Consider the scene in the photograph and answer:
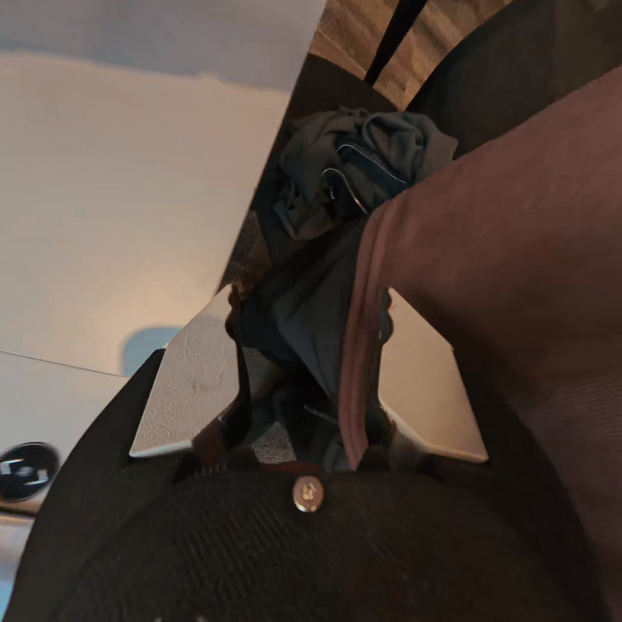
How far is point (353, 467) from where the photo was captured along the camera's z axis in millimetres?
205

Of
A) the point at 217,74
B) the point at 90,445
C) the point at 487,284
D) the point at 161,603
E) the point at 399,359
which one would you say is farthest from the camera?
the point at 217,74

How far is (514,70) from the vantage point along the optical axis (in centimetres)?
48.9

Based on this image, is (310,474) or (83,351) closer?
(310,474)

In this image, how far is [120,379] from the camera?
0.14 metres

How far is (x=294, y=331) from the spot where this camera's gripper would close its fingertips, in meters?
0.20

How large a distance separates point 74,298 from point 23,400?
0.05 meters

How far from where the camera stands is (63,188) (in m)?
0.13

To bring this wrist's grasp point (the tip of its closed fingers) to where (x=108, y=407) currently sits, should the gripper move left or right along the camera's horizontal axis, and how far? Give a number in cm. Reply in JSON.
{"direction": "left", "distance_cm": 5.4}

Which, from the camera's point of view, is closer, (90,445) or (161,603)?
(161,603)

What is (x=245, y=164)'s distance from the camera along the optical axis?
0.18 meters

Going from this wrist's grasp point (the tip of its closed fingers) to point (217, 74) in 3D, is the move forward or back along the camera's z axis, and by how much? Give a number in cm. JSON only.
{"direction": "forward", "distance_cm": 2.4}

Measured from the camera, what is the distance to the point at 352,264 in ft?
0.78

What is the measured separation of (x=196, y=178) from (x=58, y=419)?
0.612 ft

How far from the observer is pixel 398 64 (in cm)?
148.7

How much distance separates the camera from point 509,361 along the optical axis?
4.12 inches

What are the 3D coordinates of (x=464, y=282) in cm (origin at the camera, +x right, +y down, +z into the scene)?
(7.5, -1.4, 12.7)

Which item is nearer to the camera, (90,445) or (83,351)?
(90,445)

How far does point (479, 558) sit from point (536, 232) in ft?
0.38

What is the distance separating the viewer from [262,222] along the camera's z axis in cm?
53.9

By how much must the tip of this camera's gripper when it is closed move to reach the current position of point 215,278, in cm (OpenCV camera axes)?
(-5.8, -0.5, 0.8)

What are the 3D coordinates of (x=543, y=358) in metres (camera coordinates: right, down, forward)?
(0.085, 0.017, 0.095)

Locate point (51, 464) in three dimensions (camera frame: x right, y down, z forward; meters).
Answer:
(-0.172, 0.102, 0.173)

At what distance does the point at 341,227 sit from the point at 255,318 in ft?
1.14

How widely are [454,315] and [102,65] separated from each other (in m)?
0.23

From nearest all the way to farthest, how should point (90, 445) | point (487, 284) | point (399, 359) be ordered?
point (90, 445) → point (399, 359) → point (487, 284)

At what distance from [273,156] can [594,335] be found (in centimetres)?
58.5
